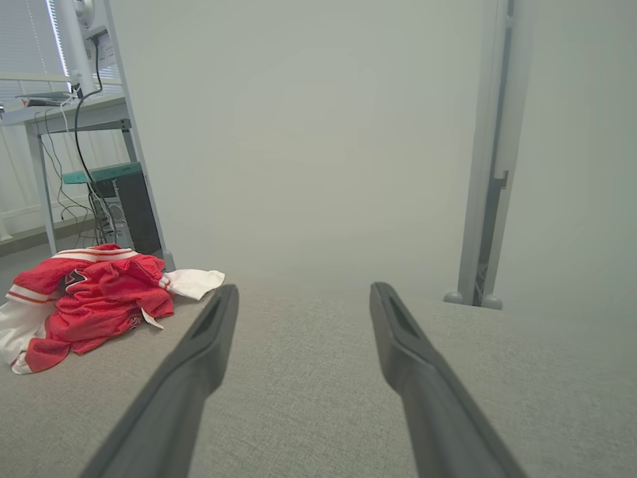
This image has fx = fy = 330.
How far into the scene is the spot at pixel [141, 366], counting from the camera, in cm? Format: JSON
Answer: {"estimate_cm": 32.6}
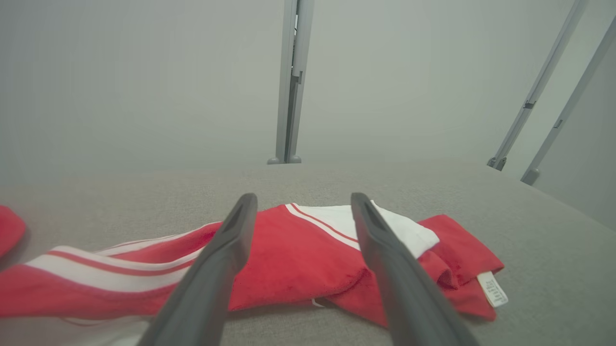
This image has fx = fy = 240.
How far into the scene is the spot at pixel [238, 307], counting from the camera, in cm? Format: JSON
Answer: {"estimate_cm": 16.7}
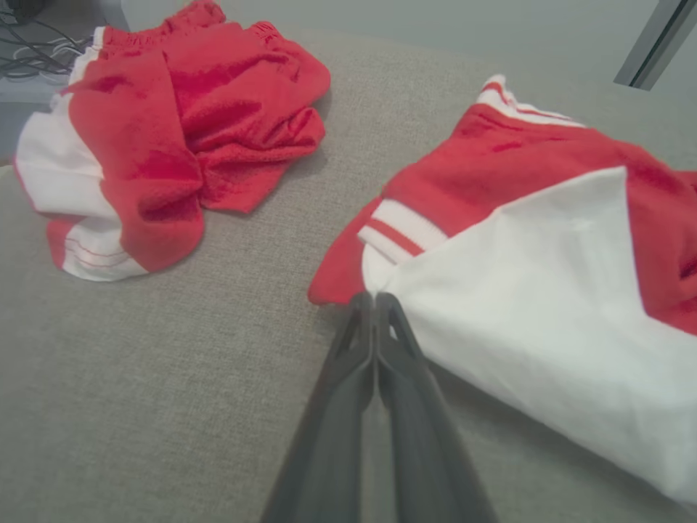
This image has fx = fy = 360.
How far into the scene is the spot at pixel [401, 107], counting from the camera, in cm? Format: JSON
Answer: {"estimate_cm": 24.9}
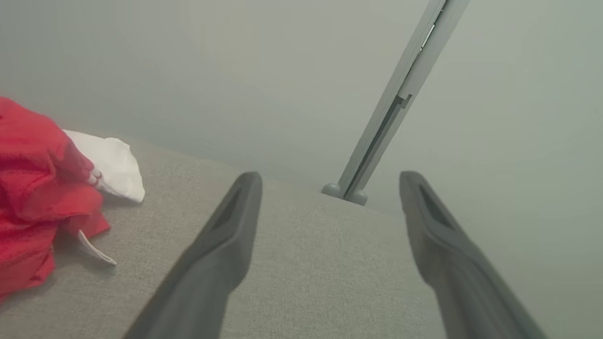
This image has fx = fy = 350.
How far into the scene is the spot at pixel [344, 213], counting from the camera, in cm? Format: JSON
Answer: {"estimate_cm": 46.8}
